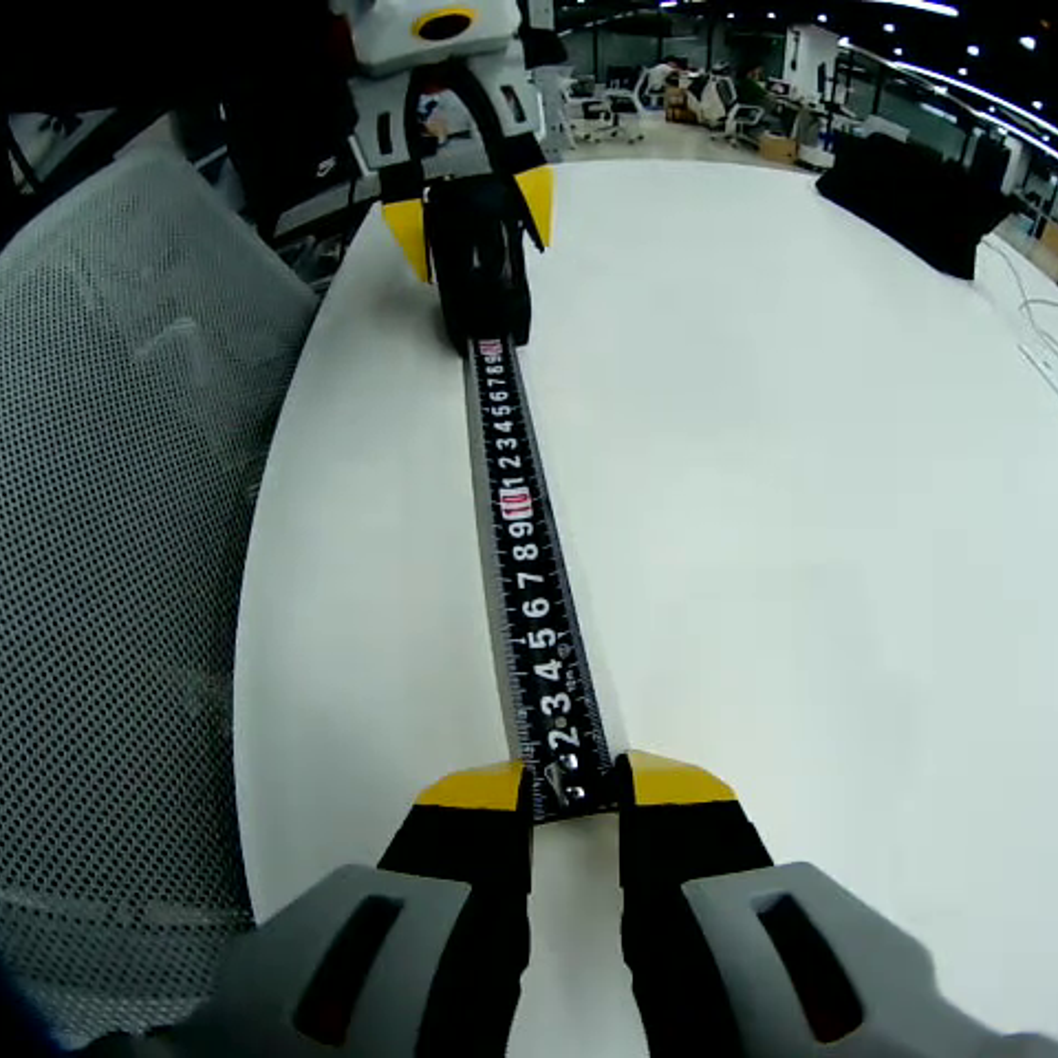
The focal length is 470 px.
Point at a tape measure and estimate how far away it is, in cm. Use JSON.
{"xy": [541, 660], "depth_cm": 13.3}
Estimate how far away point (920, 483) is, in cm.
17.5
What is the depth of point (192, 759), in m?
0.13
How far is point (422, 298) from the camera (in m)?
0.27
